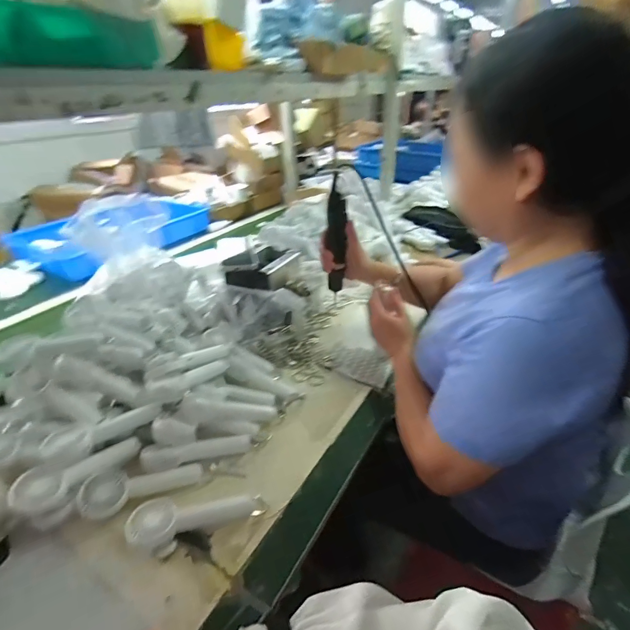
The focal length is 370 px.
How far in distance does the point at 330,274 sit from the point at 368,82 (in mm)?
728

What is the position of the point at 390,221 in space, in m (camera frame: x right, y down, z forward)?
(0.263, -0.327, 1.301)

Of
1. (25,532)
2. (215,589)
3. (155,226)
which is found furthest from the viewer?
(155,226)

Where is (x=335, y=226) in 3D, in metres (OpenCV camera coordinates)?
(0.039, -0.171, 0.715)

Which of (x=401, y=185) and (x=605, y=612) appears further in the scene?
(x=401, y=185)

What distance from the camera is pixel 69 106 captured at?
0.504m

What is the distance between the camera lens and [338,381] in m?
0.701

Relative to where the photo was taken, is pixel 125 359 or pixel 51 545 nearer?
pixel 51 545

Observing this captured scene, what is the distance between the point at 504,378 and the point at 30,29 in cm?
69.4

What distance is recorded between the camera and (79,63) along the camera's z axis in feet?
1.670

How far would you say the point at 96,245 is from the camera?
87.8cm

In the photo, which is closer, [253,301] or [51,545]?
[51,545]

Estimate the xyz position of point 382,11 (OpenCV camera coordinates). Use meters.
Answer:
(0.225, -1.006, 1.237)

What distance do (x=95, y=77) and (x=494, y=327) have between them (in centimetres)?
63.7

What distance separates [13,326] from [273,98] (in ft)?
2.524

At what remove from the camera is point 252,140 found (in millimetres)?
1551

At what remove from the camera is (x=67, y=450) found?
19.77 inches

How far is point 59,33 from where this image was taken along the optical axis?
47.2cm

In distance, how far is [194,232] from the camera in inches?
53.30

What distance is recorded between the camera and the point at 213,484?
0.512 meters

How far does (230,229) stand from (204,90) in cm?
80.8

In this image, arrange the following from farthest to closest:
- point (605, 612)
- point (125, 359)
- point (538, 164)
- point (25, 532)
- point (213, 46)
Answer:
point (605, 612), point (213, 46), point (125, 359), point (25, 532), point (538, 164)

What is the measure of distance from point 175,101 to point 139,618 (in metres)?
0.729
